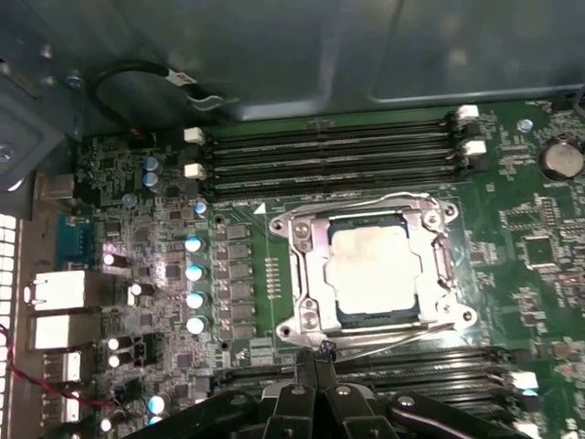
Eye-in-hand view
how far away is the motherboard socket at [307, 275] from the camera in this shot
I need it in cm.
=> 19.1cm
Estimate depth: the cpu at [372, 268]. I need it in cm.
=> 18.8cm
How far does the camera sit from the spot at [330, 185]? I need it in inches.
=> 8.0in
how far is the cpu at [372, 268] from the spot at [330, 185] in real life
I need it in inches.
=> 2.0in
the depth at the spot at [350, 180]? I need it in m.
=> 0.203m
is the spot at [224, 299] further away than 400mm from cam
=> no
